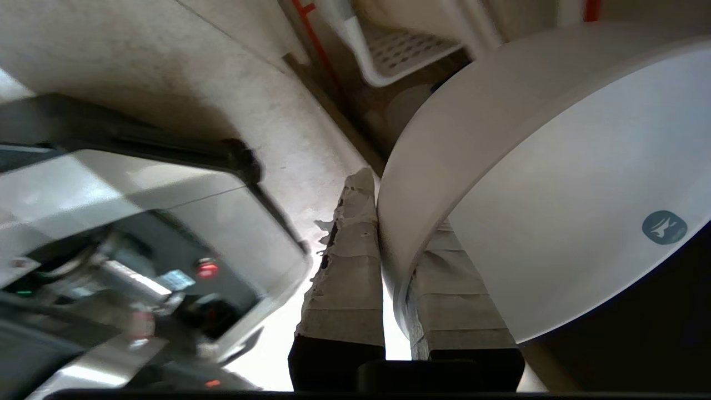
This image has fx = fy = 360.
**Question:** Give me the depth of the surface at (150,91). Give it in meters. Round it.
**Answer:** ~0.57m

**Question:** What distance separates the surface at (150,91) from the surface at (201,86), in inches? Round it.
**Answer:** ~3in

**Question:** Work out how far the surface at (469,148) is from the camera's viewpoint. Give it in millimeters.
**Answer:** ~91mm

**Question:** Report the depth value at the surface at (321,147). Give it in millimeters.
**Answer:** ~779mm

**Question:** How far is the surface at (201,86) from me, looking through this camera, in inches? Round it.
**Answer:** ~24in

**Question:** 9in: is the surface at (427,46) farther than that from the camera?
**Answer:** yes

